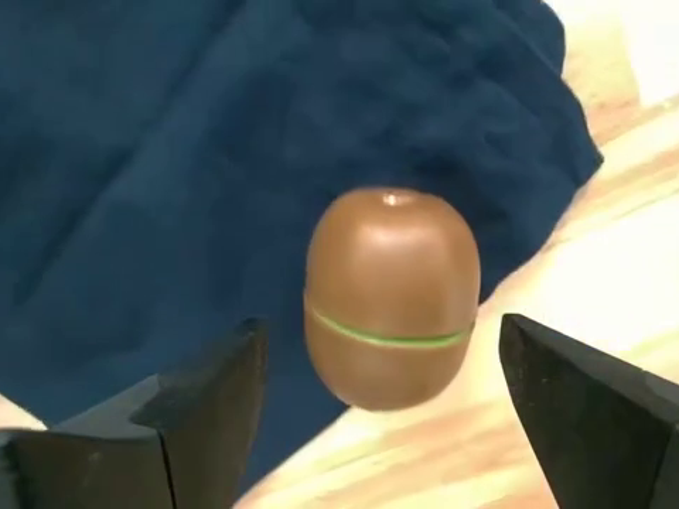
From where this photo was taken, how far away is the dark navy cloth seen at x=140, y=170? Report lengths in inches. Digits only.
5.7

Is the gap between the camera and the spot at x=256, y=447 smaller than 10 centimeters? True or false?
False.

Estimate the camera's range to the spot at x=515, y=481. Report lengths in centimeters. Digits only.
19.5

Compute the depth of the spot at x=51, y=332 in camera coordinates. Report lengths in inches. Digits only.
6.4

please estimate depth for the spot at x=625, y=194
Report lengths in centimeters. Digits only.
15.3

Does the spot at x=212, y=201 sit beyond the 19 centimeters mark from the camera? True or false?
False.

